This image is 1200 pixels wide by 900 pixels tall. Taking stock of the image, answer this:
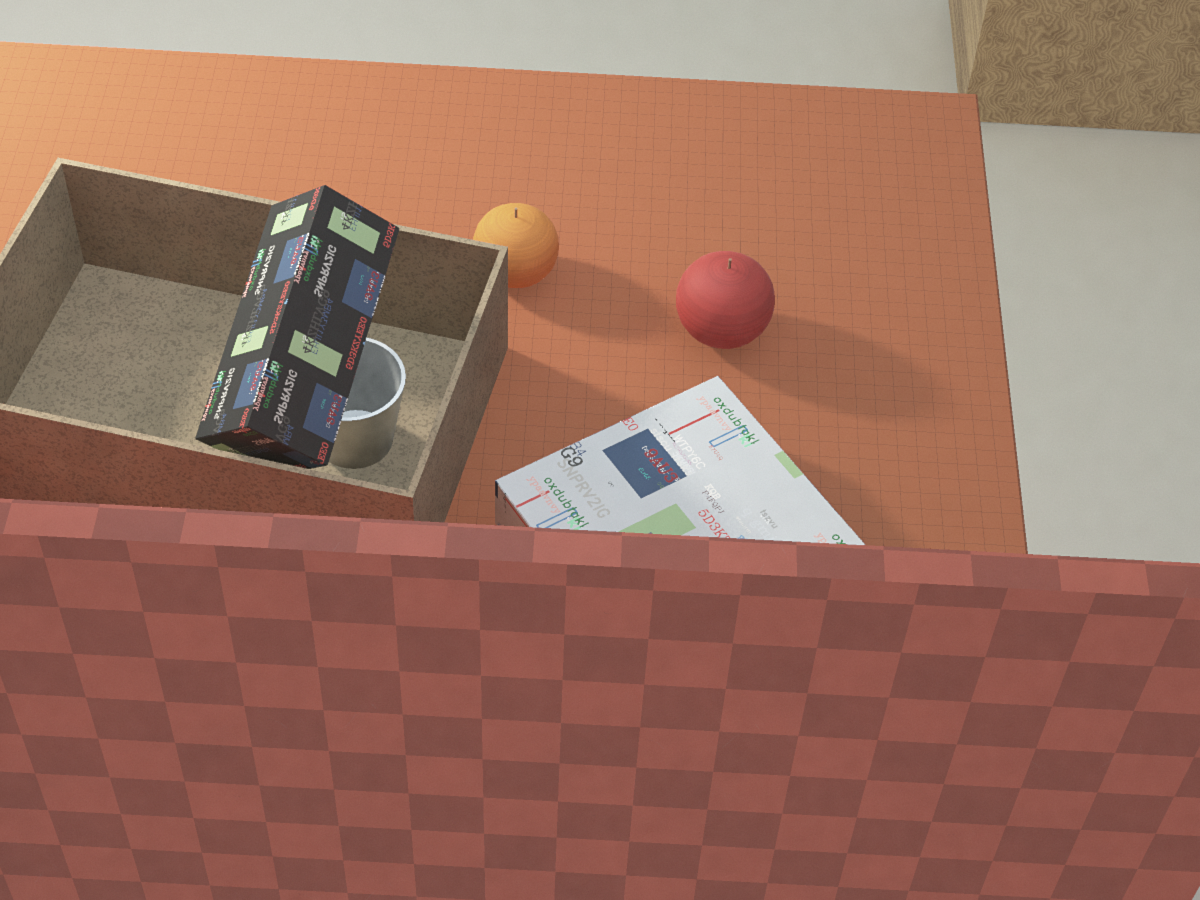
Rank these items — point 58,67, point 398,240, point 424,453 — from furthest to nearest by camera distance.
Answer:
point 58,67
point 398,240
point 424,453

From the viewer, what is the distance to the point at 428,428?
5.459ft

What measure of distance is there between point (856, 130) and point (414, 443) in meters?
0.548

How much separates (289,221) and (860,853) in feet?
2.242

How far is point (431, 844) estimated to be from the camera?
1.155 m

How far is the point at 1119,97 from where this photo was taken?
3.082 meters

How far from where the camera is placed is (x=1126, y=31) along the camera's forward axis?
2.985 m

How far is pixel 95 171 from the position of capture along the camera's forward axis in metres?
1.673

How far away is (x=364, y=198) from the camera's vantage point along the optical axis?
1.831 metres

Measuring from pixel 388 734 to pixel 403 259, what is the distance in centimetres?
67.4

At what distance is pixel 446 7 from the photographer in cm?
326.2

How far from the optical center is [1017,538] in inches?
63.71

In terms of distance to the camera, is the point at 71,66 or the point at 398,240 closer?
the point at 398,240

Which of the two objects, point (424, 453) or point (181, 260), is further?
point (181, 260)

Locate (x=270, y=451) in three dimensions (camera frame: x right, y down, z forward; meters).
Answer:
(-0.241, 0.001, 1.504)

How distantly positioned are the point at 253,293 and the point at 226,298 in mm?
207

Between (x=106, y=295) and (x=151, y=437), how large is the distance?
28.8 cm

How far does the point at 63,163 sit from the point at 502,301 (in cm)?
37.6

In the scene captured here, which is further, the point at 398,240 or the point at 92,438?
the point at 398,240

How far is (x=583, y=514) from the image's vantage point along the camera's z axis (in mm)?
1548

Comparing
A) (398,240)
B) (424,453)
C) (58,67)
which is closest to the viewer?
(424,453)

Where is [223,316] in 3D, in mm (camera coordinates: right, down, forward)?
(-317, -112, 1733)

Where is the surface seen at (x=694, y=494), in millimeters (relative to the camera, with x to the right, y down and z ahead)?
(72, 34, 1564)
